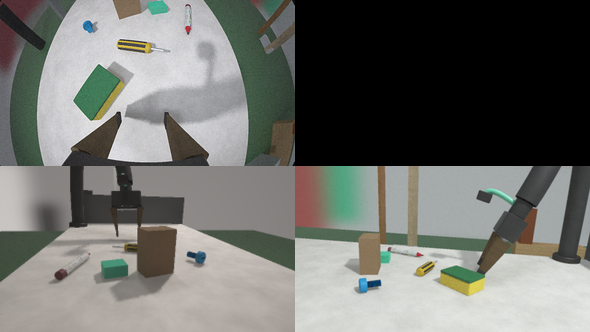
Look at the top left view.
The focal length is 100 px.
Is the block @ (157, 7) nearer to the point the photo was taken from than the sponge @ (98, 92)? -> Nope.
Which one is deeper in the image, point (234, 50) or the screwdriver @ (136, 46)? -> Point (234, 50).
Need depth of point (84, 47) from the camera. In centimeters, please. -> 24.0 centimeters.
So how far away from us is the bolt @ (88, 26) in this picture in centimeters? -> 23.5 centimeters.
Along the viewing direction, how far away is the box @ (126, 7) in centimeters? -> 22.8 centimeters.
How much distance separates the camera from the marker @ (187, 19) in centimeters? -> 22.6 centimeters.
